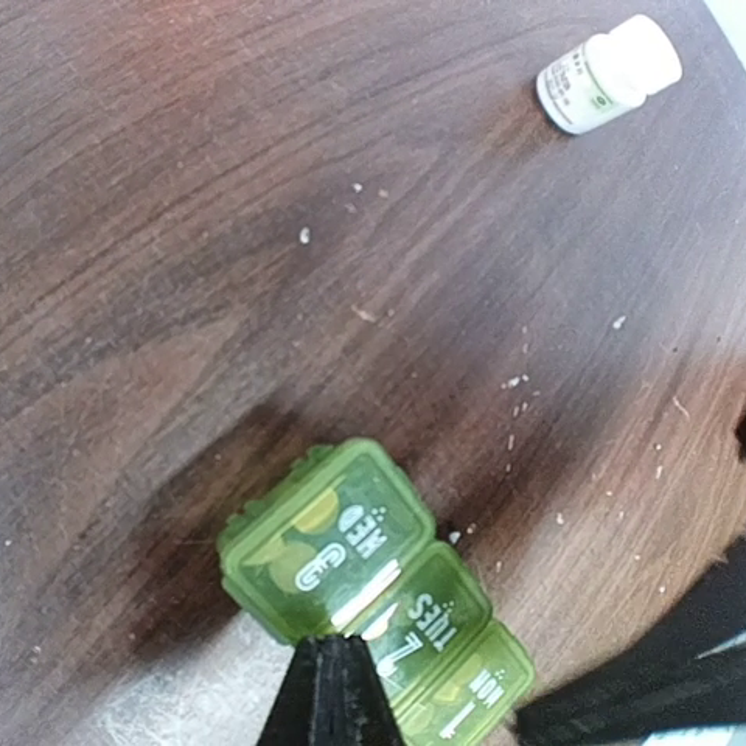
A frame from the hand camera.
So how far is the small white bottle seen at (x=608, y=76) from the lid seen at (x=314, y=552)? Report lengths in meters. roughly 0.171 m
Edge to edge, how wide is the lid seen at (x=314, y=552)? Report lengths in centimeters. roughly 4.1 cm
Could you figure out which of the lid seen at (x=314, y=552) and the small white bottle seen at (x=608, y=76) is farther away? the small white bottle
